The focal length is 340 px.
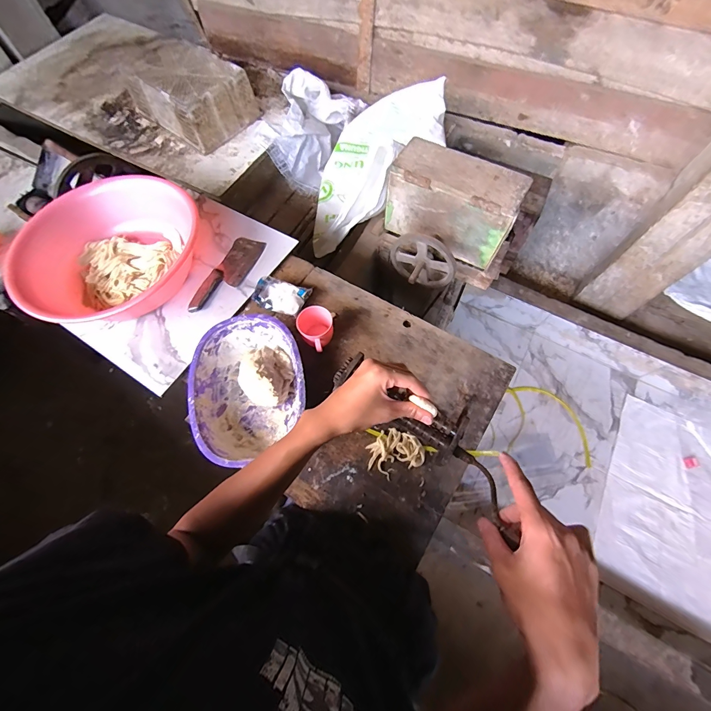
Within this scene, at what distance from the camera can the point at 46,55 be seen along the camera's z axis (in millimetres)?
1760

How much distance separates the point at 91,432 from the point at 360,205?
5.546ft

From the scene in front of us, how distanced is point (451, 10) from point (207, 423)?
5.359 feet

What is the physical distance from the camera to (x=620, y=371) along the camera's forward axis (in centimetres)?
159.6

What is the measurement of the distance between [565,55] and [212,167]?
53.49 inches

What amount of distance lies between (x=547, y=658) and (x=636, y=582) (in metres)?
1.52

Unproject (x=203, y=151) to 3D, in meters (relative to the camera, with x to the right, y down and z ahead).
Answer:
(-0.617, -0.832, 1.385)

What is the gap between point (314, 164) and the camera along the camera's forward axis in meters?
1.52

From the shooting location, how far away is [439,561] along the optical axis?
1339mm

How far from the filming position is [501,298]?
1608 millimetres

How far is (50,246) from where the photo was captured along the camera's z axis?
2.673 feet

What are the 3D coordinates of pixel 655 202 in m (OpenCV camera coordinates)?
(1.227, -0.627, 1.394)

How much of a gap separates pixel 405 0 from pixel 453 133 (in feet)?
1.58

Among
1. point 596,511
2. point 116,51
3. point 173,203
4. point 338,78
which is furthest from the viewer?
point 116,51

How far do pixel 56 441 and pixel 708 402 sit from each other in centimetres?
293.8

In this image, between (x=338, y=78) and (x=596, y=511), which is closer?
(x=596, y=511)

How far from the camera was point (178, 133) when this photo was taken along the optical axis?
1.42m

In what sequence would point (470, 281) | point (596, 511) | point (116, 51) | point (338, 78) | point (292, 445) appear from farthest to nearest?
point (116, 51) > point (338, 78) > point (596, 511) > point (470, 281) > point (292, 445)

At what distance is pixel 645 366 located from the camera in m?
1.50

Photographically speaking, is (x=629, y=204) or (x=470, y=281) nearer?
(x=470, y=281)

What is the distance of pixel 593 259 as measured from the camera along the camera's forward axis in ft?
5.57

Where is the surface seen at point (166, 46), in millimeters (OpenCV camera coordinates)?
(-804, -1316, 1447)

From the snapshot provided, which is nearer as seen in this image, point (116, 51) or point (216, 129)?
point (216, 129)
